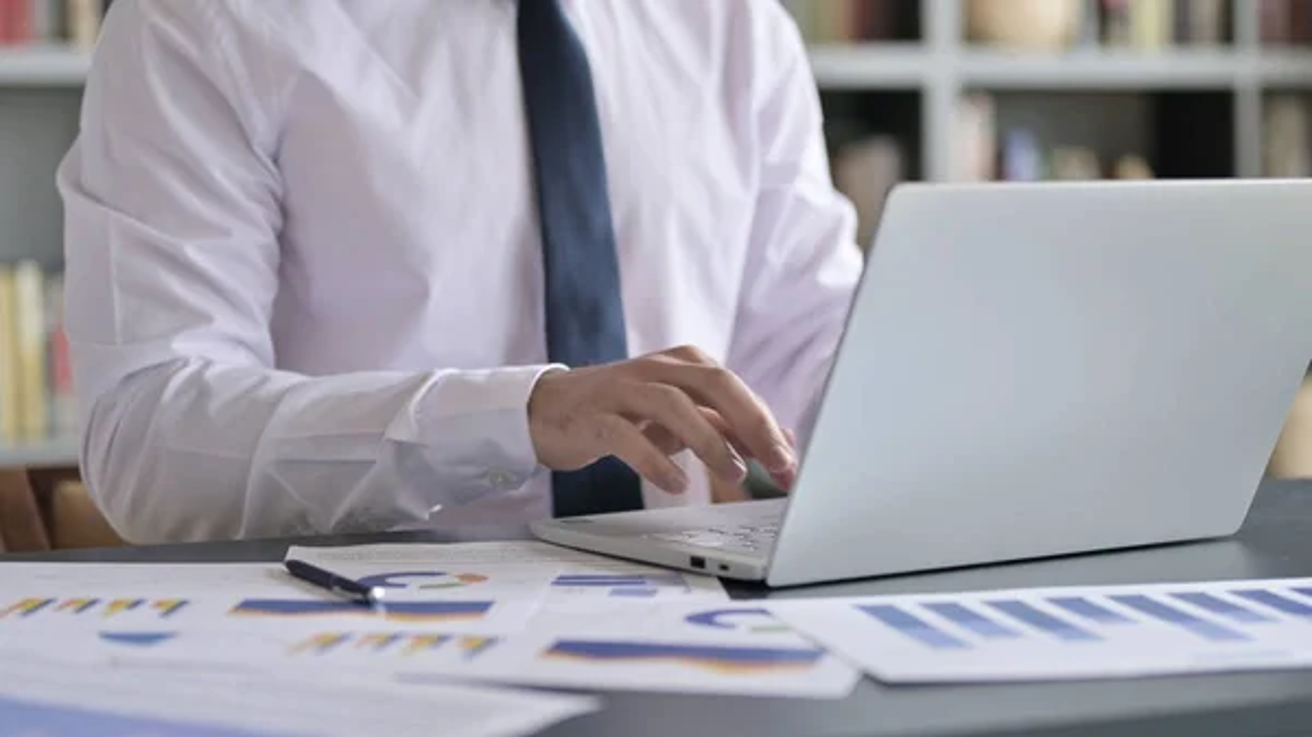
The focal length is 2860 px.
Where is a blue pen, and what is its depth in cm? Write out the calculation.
Pixel: (335, 582)
Endpoints: (283, 563), (381, 600)
Size in pixels = √((381 - 283)² + (600 - 563)²) = 105 px
Physical size ≈ 6.7 cm
Distance = focal length × physical size / size in pixels = 2860 × 6.7 / 105 = 182.5 cm
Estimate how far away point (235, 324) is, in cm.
244.5
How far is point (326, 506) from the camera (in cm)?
231.8
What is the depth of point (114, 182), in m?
2.460
